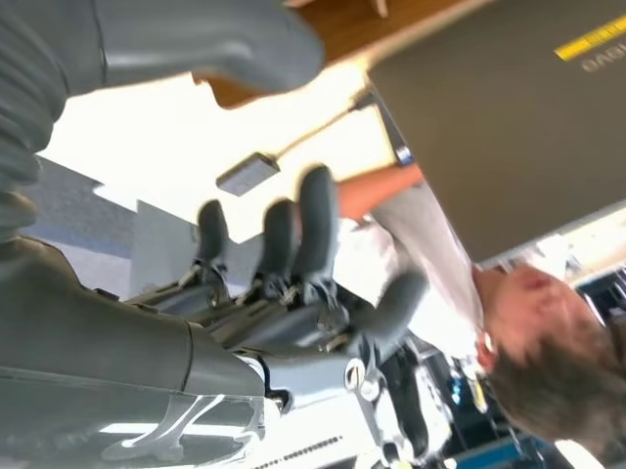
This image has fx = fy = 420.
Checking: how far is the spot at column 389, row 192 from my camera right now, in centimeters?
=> roughly 66.9 centimeters
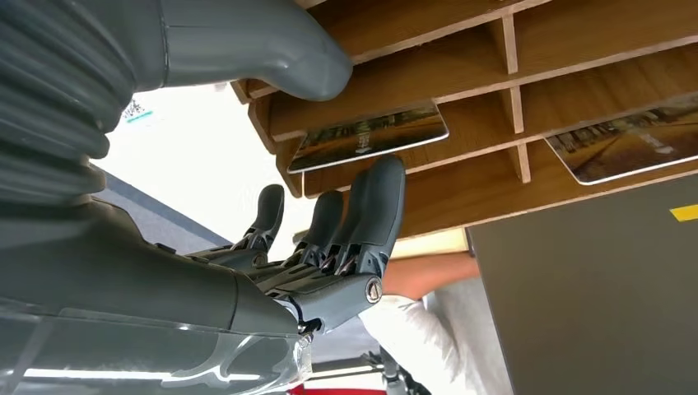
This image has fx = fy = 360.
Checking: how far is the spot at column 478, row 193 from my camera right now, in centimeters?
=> roughly 17.6 centimeters
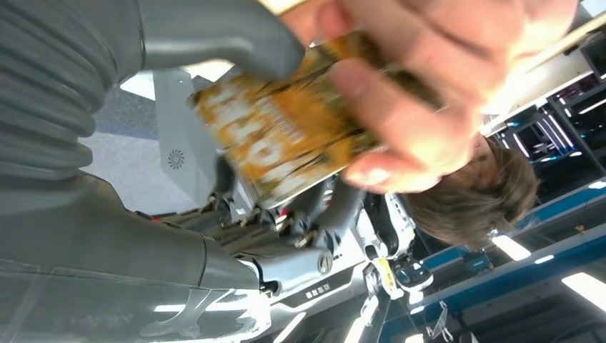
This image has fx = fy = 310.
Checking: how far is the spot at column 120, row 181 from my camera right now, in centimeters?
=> roughly 233.8 centimeters
